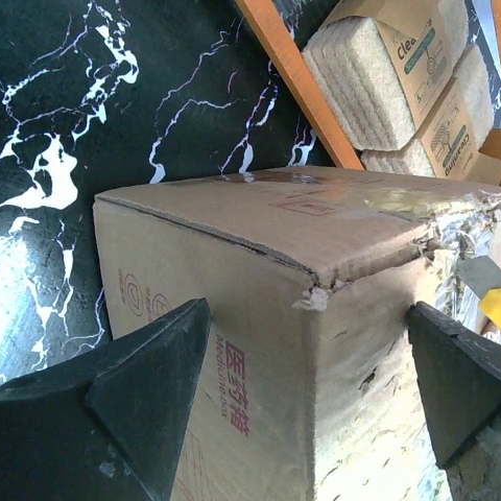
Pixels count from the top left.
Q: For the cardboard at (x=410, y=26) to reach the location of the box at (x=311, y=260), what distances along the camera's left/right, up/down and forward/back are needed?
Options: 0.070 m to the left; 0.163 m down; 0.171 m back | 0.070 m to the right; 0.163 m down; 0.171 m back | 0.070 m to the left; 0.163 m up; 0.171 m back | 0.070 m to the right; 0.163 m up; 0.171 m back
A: 0.070 m to the left; 0.163 m down; 0.171 m back
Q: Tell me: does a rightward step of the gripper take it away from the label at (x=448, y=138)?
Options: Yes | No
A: No
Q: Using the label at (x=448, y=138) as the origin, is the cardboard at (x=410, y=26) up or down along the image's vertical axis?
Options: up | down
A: up
